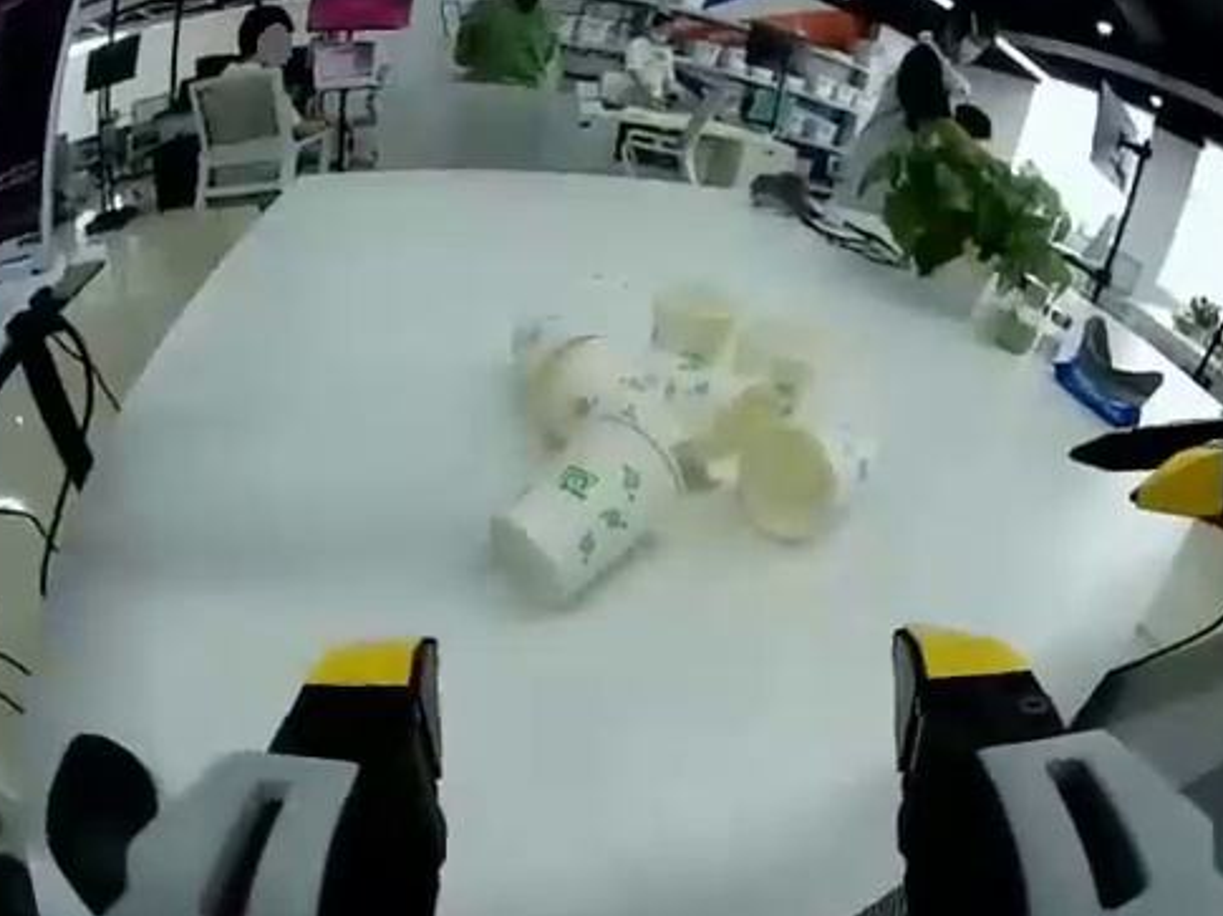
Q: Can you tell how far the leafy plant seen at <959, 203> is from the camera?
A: That's 670 millimeters.
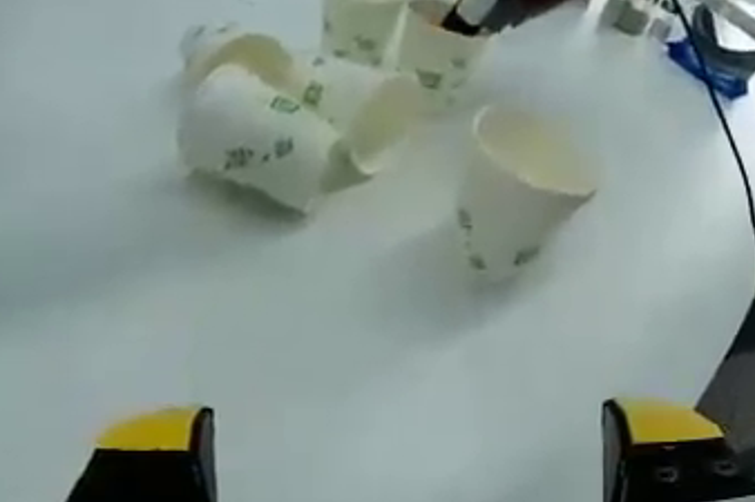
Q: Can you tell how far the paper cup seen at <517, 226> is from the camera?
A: That's 228 millimeters.
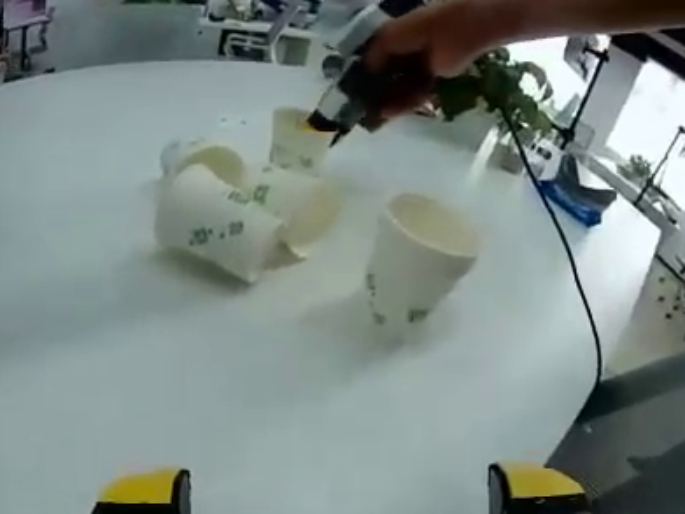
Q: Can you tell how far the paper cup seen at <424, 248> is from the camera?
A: That's 209 millimeters.
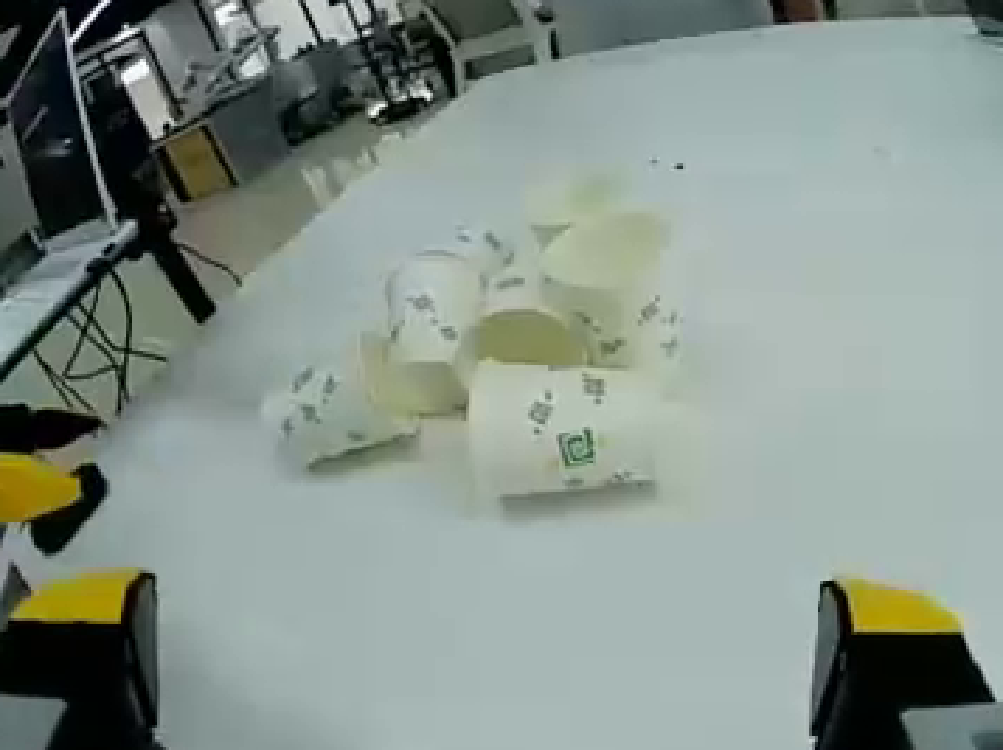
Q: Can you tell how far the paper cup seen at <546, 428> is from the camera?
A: That's 258 millimeters.
